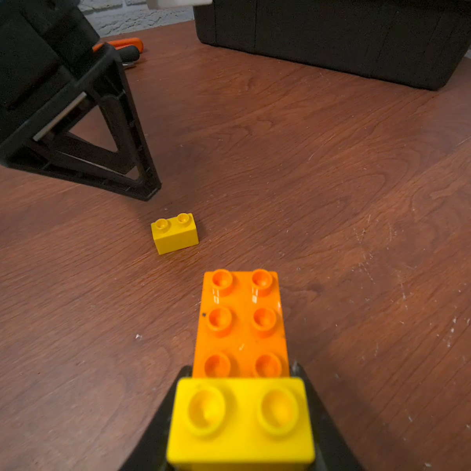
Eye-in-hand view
How far would I have to move to get from the loose small yellow lego brick at (174, 233) to the carrot at (241, 322) in a straight line? Roughly is fine. Answer in a sentence. Answer: The segment joining the loose small yellow lego brick at (174, 233) and the carrot at (241, 322) has a length of 0.11 meters.
Depth estimate for the carrot at (241, 322), please. Roughly is fine. Answer in a sentence. Answer: The carrot at (241, 322) appears at a camera distance of 0.09 meters.
Give me the width of the loose small yellow lego brick at (174, 233), please. Roughly is fine. Answer in a sentence. Answer: A gripper closing on the loose small yellow lego brick at (174, 233) needs an opening of about 0.03 meters.
